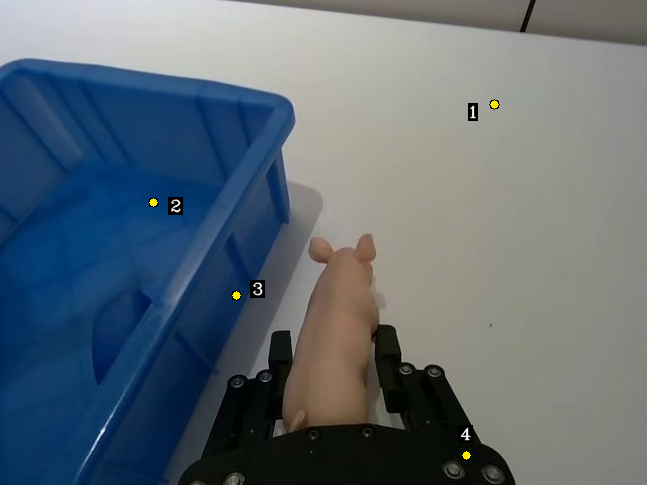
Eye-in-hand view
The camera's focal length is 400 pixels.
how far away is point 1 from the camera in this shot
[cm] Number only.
30.1

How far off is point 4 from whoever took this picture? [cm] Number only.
10.5

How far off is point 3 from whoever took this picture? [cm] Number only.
19.7

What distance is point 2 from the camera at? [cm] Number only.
25.4

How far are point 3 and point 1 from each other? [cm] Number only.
24.1

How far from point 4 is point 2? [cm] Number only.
22.5

